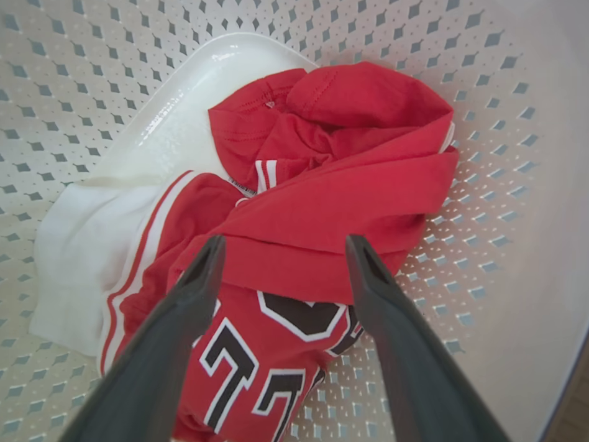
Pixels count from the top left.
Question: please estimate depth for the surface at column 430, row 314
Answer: 14.4 centimeters

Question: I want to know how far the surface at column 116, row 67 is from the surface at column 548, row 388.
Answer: 23.7 centimeters

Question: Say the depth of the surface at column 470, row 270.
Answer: 13.9 centimeters

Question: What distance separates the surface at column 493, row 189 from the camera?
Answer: 15.0 centimeters

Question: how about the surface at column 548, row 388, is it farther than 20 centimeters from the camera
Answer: no

